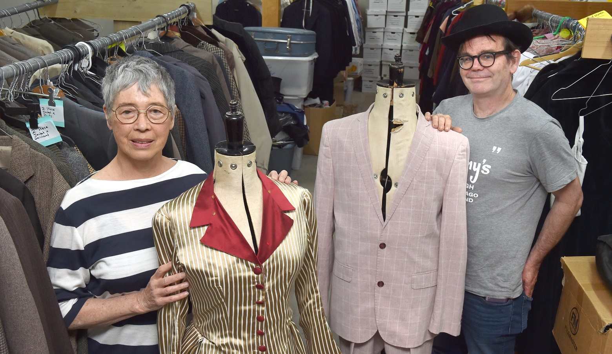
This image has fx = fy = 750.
Camera distance of the black bowler hat @ (488, 26)?
=> About 238 cm.
Please tell me how long the black bowler hat @ (488, 26) is.
=> About 29 cm.
